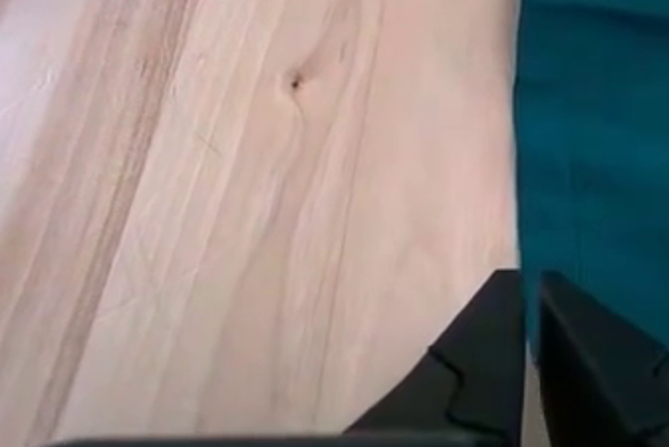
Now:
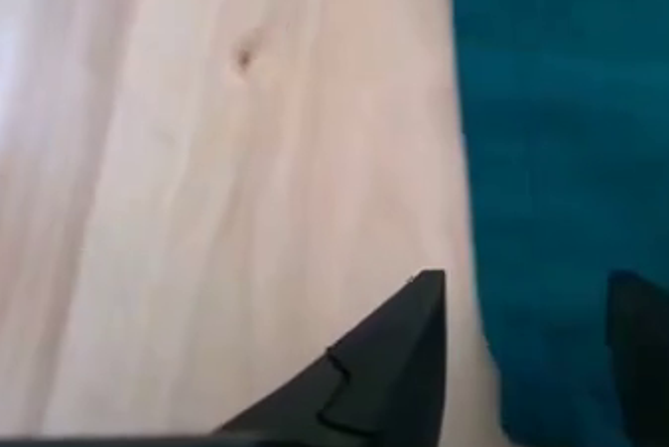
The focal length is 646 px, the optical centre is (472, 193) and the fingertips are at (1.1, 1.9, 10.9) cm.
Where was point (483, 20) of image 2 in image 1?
[544, 80]
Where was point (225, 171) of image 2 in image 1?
[266, 188]
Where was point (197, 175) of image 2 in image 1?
[239, 188]
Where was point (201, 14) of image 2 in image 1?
[255, 36]
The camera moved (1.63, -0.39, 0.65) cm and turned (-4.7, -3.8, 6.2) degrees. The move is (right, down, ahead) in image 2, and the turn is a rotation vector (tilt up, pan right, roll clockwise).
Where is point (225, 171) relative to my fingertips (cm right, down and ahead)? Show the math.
Same point in image 1: (266, 188)
Lens distortion: small
With the camera's turn undone = (266, 188) rotated by (4.7, 3.8, -6.2) degrees = (310, 155)
Parallax in x = 310 − 225 = 85 px
Pixels from centre = 310 − 472 = -162 px
Depth = (focal length × move right − pixels from centre × move ahead) / parallax = (646 × 1.63 − (-162) × 0.65) / 85 = (1052.98 − (-105.3)) / 85 = 1158.28 / 85 = 13.6 cm
Right of the camera = (x − centre x) × depth / focal length = (225 − 472) × 13.6 / 646 = -5.2 cm
Down from the camera = (y − centre y) × depth / focal length = (171 − 193) × 13.6 / 646 = -0.5 cm
Offset = (right, down, depth) − fingertips = (-5.2, -0.5, 13.6) − (1.1, 1.9, 10.9) = (-6.3, -2.4, 2.7) cm
Between the fingers? no
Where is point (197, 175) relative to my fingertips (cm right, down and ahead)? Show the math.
Same point in image 1: (239, 188)
Lens distortion: small
With the camera's turn undone = (239, 188) rotated by (4.7, 3.8, -6.2) degrees = (284, 158)
Parallax in x = 284 − 197 = 87 px
Pixels from centre = 284 − 472 = -188 px
Depth = (focal length × move right − pixels from centre × move ahead) / parallax = (646 × 1.63 − (-188) × 0.65) / 87 = (1052.98 − (-122.2)) / 87 = 1175.18 / 87 = 13.5 cm
Right of the camera = (x − centre x) × depth / focal length = (197 − 472) × 13.5 / 646 = -5.7 cm
Down from the camera = (y − centre y) × depth / focal length = (175 − 193) × 13.5 / 646 = -0.4 cm
Offset = (right, down, depth) − fingertips = (-5.7, -0.4, 13.5) − (1.1, 1.9, 10.9) = (-6.8, -2.3, 2.6) cm
Between the fingers? no
